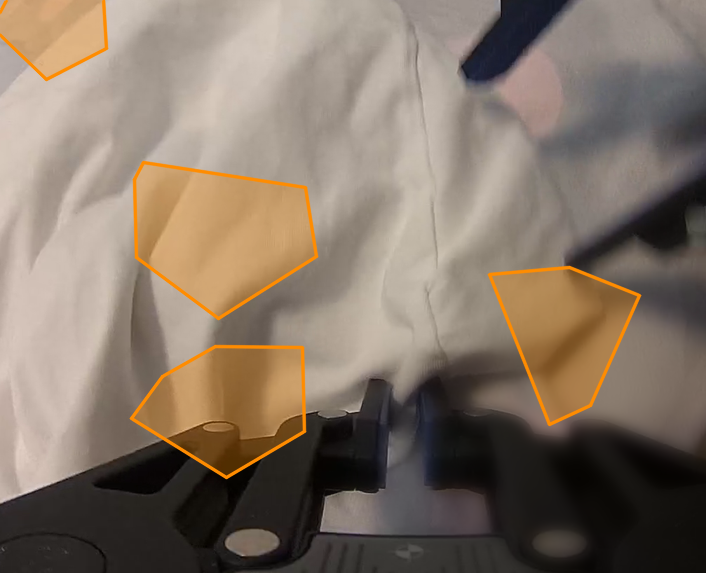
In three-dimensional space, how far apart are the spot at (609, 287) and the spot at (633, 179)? Around 4.5 cm.
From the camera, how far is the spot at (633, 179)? About 16.9 cm from the camera.
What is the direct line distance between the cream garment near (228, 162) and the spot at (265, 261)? About 3.5 cm.
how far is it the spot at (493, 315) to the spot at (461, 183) About 4.2 cm apart.
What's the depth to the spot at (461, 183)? Close to 15.4 cm.
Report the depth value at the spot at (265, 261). I'd estimate 15.2 cm.
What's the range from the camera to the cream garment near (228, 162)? It's roughly 15.9 cm from the lens.
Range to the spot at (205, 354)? 14.7 cm or so.
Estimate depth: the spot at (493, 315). The depth is 14.0 cm.
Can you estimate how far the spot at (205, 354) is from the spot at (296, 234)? Approximately 4.5 cm.
